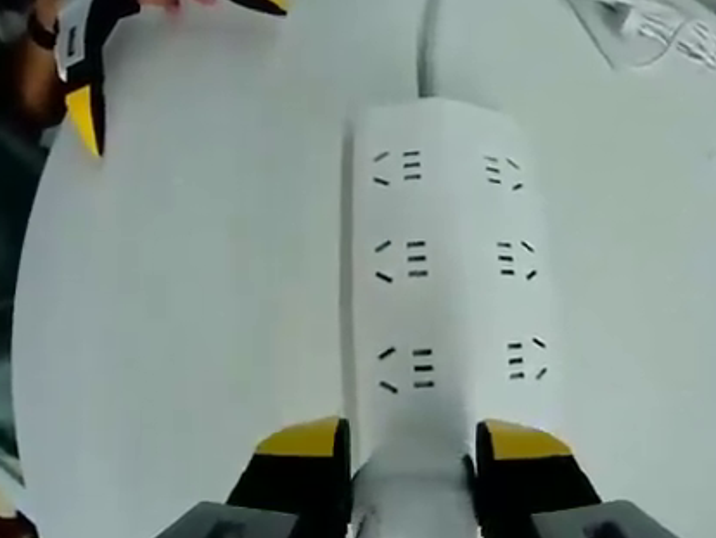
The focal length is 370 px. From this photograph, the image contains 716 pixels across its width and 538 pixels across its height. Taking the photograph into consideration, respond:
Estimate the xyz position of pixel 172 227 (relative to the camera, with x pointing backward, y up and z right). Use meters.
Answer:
(-0.193, 0.023, -0.109)

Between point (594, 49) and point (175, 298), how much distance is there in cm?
38.7

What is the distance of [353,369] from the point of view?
0.174 m

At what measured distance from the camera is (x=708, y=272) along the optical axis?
18.5cm

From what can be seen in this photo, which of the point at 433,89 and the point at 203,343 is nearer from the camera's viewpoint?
the point at 203,343

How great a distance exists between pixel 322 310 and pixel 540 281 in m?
0.106

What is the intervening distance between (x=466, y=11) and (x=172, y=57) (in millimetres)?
246

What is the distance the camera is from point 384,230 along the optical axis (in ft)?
0.549

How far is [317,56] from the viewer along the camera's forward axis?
0.746 feet

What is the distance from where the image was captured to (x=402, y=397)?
0.461 ft

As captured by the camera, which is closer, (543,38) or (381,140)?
(381,140)

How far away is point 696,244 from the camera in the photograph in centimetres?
19.1

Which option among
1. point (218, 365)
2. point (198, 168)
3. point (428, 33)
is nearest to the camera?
point (218, 365)

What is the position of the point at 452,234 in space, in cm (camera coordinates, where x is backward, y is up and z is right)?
(-15.9, 1.6, 4.2)

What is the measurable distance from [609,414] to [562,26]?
331 mm

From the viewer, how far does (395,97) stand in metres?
0.217

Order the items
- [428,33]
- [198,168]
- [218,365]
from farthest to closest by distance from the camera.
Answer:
[428,33] → [198,168] → [218,365]

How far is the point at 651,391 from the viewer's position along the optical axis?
164 mm

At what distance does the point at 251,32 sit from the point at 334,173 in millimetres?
155

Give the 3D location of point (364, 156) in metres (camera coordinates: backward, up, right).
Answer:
(-0.186, 0.059, 0.002)

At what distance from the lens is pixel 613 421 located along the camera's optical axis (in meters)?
0.161
